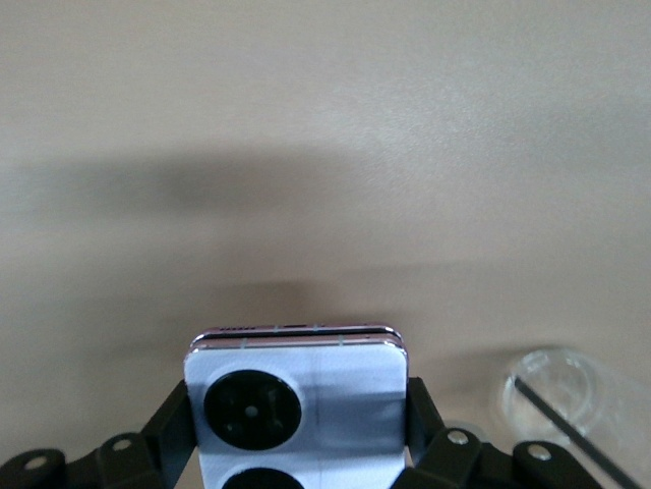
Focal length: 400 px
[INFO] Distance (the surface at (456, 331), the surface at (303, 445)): 12.0 cm
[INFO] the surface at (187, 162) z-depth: 19.4 cm
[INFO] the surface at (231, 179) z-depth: 19.7 cm
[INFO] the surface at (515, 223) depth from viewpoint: 20.8 cm
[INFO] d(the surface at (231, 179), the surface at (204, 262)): 4.6 cm
